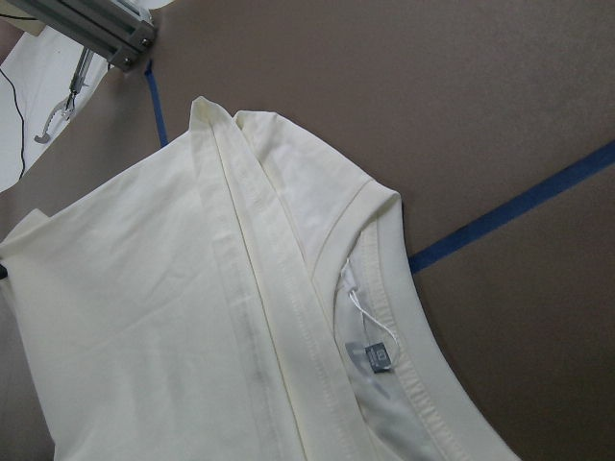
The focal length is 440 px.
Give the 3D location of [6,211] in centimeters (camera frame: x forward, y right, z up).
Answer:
(63.7, -43.5, 2.5)

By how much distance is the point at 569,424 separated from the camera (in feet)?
0.647

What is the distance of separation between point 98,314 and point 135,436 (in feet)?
0.426

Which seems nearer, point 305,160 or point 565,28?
point 565,28

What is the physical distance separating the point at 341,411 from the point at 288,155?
0.184 meters

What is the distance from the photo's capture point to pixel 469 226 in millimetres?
246

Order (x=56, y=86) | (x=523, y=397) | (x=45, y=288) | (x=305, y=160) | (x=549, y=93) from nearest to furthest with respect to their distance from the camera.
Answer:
(x=523, y=397), (x=549, y=93), (x=305, y=160), (x=45, y=288), (x=56, y=86)

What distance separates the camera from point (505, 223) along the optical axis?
23.5 cm

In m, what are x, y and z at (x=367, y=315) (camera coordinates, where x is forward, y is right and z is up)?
(0.265, 0.035, -0.052)

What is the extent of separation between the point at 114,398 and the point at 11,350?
0.758 feet

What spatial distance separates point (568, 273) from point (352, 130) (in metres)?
0.164

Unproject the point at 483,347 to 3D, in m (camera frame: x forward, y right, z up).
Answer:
(0.225, 0.089, -0.060)

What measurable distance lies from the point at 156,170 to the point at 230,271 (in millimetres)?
159

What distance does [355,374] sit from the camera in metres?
0.261

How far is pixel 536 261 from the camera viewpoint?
0.222 m

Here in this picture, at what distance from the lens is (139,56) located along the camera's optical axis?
0.507 meters

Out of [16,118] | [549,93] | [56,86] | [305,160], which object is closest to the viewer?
[549,93]

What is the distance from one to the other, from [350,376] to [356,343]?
0.020 m

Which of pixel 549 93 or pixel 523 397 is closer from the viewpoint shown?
pixel 523 397

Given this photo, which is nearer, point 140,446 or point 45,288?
point 140,446

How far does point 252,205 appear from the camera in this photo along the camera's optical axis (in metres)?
0.349

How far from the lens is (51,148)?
1.970ft

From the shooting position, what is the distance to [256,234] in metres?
0.336
